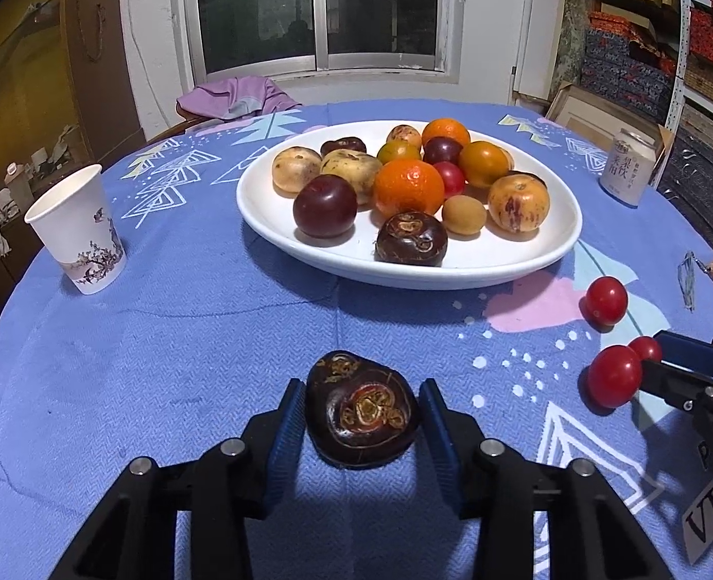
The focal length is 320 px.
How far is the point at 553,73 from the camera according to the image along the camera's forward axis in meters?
1.054

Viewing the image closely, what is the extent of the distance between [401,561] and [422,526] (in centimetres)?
1.6

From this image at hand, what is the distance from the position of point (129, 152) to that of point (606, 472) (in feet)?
4.664

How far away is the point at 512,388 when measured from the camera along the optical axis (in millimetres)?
132

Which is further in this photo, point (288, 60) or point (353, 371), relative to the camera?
point (288, 60)

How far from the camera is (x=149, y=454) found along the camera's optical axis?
0.108 metres

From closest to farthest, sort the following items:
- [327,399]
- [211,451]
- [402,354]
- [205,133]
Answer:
[211,451]
[327,399]
[402,354]
[205,133]

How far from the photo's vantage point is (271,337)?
0.157 m

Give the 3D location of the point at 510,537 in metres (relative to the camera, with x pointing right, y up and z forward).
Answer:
(0.031, -0.049, 0.043)

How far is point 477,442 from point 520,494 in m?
0.023

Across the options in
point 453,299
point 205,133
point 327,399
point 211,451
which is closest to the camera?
point 211,451

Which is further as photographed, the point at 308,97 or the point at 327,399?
the point at 308,97

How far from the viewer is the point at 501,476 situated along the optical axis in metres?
0.062

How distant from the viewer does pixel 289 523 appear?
9.4cm

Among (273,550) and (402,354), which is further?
(402,354)

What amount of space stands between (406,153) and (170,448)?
0.250 metres

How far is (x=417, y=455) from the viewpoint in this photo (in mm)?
113

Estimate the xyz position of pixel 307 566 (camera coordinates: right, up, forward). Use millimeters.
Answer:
(-18, -99, 81)

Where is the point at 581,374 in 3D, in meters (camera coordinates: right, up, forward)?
(0.121, -0.043, 0.134)

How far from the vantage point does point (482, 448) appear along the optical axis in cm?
7.2

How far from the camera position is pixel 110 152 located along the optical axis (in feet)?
2.540

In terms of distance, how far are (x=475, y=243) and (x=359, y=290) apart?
83 mm

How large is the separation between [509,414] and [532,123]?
552 mm
